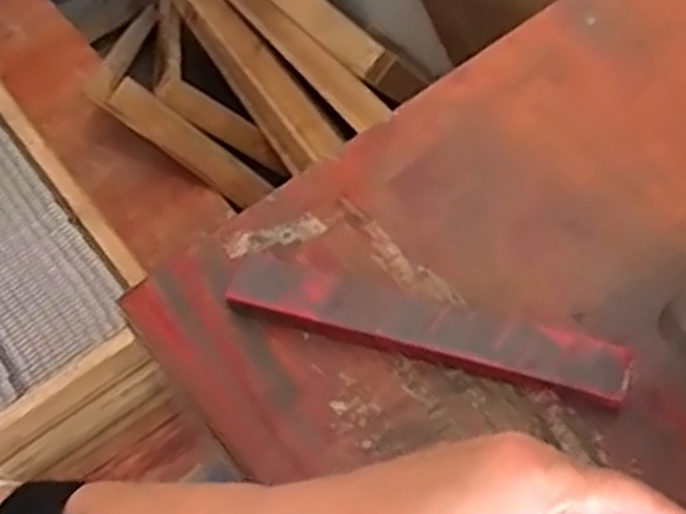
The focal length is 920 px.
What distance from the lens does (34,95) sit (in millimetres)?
727

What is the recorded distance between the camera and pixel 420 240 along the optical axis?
0.38m

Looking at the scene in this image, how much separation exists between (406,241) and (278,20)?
0.36 metres

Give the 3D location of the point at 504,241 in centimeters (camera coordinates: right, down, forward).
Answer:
(6.5, -0.6, 37.0)

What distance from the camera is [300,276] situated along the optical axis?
36.0cm

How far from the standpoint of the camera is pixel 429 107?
1.345 feet

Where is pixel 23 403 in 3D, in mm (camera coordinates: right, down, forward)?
(-172, 79, 498)

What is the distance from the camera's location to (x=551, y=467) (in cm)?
23.4

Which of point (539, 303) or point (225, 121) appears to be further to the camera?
point (225, 121)

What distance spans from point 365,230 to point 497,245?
0.05 meters

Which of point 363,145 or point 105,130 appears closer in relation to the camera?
point 363,145

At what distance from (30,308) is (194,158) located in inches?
6.61

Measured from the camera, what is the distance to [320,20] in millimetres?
668

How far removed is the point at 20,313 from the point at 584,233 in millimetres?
328

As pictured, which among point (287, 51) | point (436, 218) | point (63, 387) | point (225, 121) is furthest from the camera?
point (225, 121)

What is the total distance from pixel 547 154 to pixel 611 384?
0.11 m

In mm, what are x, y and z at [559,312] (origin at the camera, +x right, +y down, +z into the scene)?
(83, 21, 354)

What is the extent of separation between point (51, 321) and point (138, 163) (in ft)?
0.62

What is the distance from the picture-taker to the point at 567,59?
417 mm

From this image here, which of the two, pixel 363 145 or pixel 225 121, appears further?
pixel 225 121

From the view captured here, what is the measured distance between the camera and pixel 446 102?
410 millimetres

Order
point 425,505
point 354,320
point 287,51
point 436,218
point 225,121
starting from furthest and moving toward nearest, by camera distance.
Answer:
1. point 225,121
2. point 287,51
3. point 436,218
4. point 354,320
5. point 425,505

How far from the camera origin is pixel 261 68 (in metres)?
0.74
